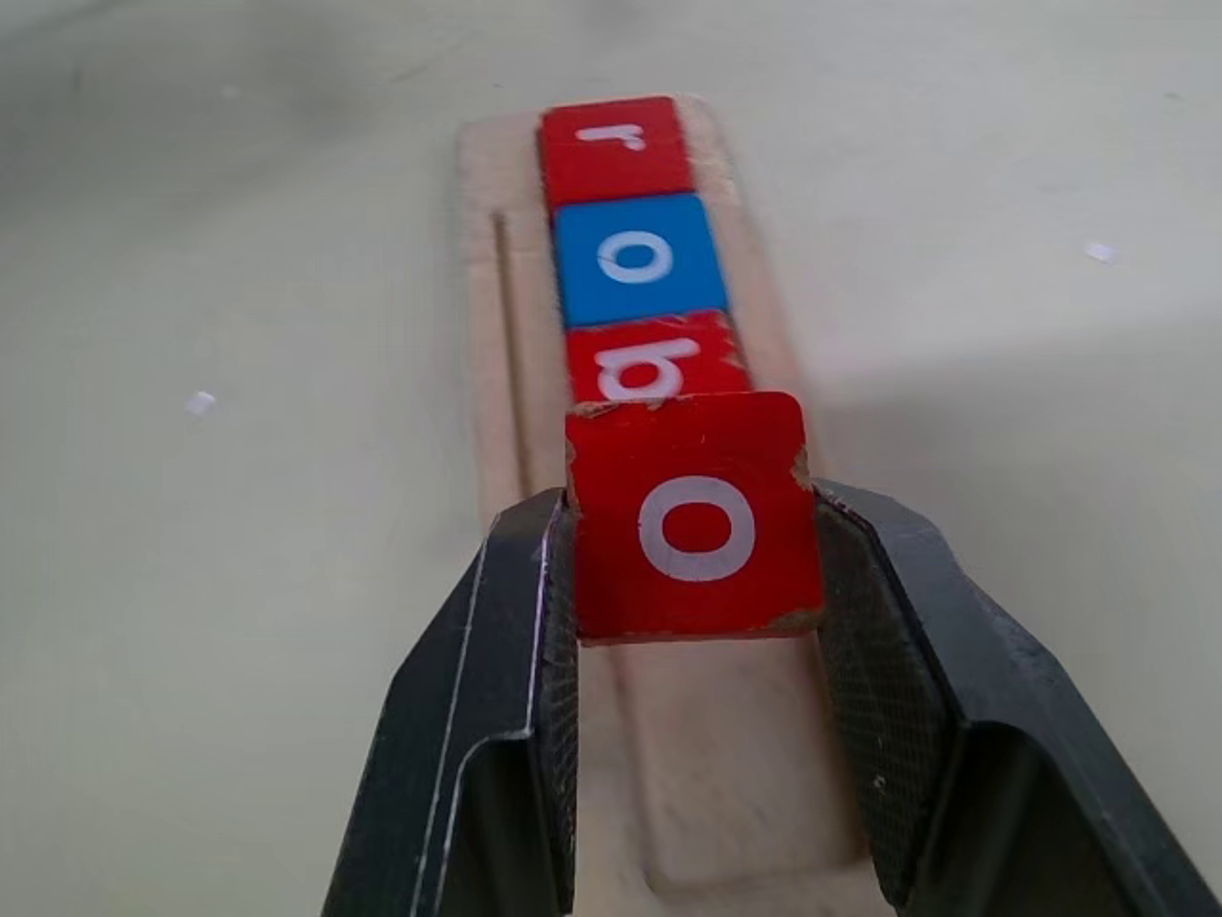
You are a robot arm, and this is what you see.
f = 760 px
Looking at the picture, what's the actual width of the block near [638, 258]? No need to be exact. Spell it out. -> three centimetres
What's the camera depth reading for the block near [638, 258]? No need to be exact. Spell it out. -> fifteen centimetres
